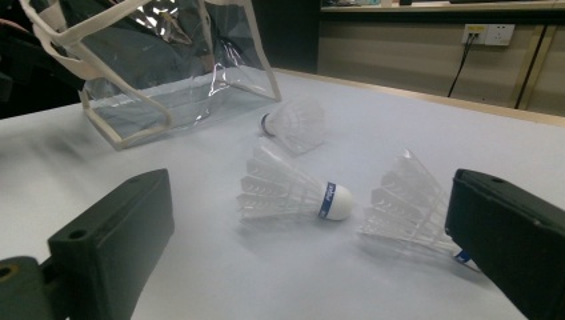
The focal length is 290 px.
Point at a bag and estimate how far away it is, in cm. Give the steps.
Location: (165, 56)
Edge pixels: (74, 73), (255, 21)
Apparent size = sqrt((255 - 74)^2 + (73 - 21)^2) = 188 px
Real size: about 21.8 cm
Distance from the camera = focal length * real size / apparent size = 290 * 21.8 / 188 = 33.6 cm
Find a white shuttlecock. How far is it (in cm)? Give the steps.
Location: (293, 123)
Edge pixels: (281, 104), (310, 149)
Apparent size = sqrt((310 - 281)^2 + (149 - 104)^2) = 54 px
Real size: about 5.8 cm
Distance from the camera = focal length * real size / apparent size = 290 * 5.8 / 54 = 31.1 cm
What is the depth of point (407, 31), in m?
1.376
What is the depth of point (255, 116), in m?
0.410
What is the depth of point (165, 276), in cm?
17.9
